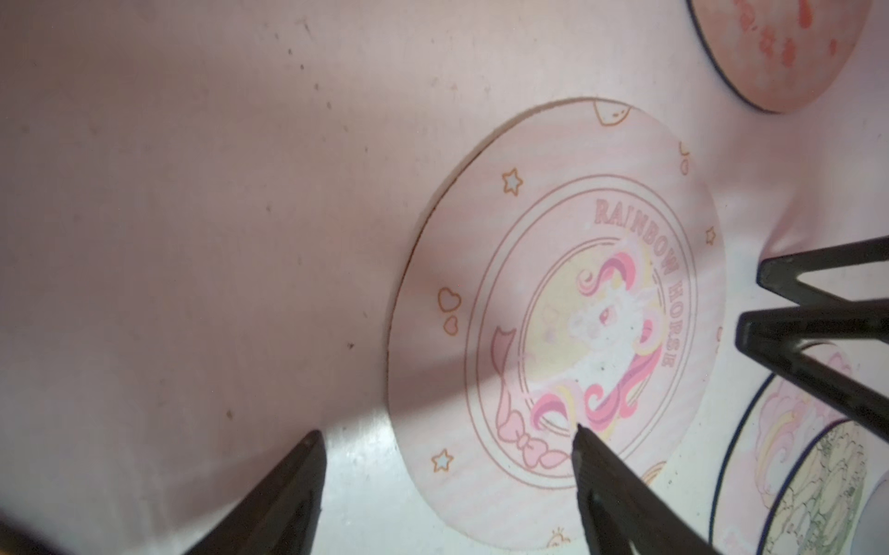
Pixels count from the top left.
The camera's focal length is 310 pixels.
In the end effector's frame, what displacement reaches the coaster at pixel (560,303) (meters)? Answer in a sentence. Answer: For the tool tip to get to the coaster at pixel (560,303), move it 0.047 meters to the right, 0.021 meters up and 0.044 meters forward.
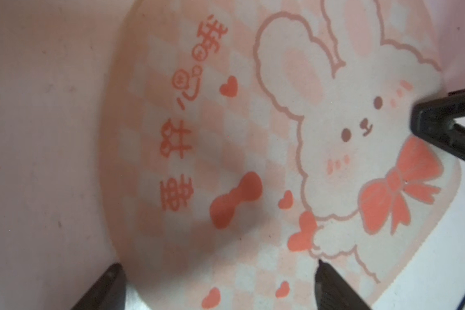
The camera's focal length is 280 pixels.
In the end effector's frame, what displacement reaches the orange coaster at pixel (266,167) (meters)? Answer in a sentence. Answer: For the tool tip to get to the orange coaster at pixel (266,167), move it 0.021 meters to the right, 0.022 meters up and 0.032 meters forward.
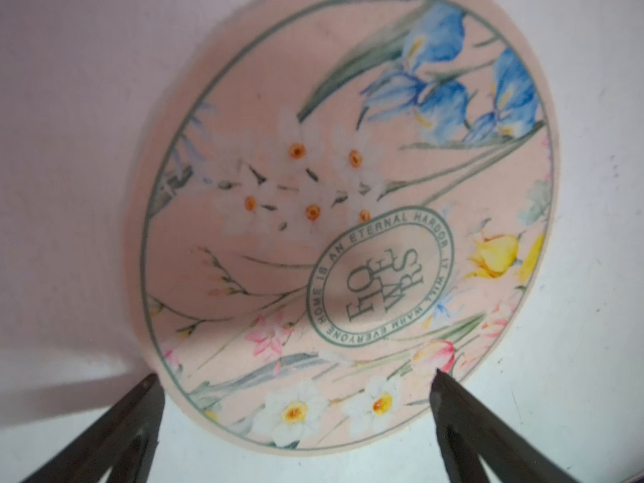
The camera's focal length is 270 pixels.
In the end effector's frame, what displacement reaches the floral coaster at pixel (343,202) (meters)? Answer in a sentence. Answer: For the tool tip to get to the floral coaster, move it 0.017 meters to the right, 0.056 meters up and 0.026 meters forward.
